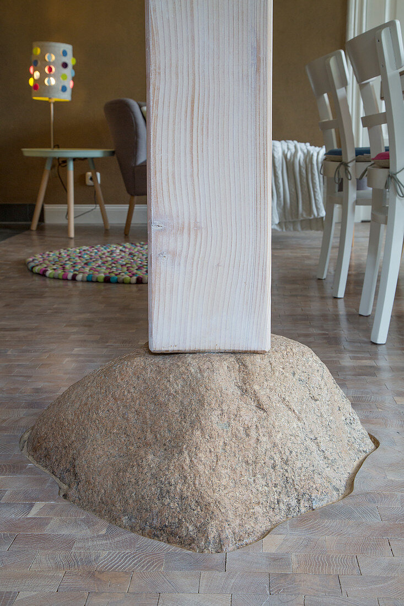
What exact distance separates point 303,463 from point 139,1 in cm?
487

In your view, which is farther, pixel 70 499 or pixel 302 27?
pixel 302 27

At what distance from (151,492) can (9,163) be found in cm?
484

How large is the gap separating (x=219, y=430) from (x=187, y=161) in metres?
0.44

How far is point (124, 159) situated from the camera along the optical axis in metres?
4.27

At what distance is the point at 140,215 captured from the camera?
525 centimetres

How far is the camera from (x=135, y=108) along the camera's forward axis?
411 centimetres

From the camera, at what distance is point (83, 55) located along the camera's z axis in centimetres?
501

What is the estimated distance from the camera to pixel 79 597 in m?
0.75

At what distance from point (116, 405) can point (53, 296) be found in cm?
156

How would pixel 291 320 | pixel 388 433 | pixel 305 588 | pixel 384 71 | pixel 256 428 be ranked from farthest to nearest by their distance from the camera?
pixel 291 320
pixel 384 71
pixel 388 433
pixel 256 428
pixel 305 588

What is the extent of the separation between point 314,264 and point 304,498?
2408 mm

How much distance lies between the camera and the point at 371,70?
1.96 metres

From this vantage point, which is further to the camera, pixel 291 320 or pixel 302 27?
pixel 302 27

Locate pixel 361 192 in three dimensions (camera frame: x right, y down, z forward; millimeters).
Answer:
(690, -477, 2562)

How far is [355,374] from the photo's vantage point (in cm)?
155

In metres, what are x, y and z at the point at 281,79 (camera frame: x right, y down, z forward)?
(0.68, -1.90, 5.05)

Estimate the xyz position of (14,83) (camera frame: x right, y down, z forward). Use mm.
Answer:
(-1601, -1870, 5059)

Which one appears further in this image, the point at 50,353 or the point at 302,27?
the point at 302,27

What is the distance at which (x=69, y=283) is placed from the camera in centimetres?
278

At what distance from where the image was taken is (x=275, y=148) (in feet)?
13.5

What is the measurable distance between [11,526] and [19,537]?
36mm

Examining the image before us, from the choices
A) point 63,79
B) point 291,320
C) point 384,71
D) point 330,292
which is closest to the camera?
point 384,71
